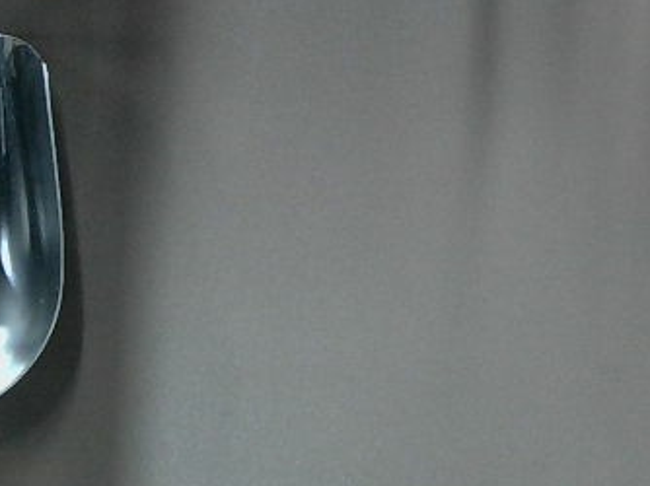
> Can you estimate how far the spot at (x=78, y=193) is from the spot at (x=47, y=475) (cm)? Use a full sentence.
A string stretched from the spot at (x=47, y=475) to the spot at (x=78, y=193) would measure 11.5cm.
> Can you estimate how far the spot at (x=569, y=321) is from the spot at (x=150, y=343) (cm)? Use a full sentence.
A string stretched from the spot at (x=150, y=343) to the spot at (x=569, y=321) would measure 16.8cm.
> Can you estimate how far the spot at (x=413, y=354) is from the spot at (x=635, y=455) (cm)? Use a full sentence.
A string stretched from the spot at (x=635, y=455) to the spot at (x=413, y=354) would measure 9.8cm.
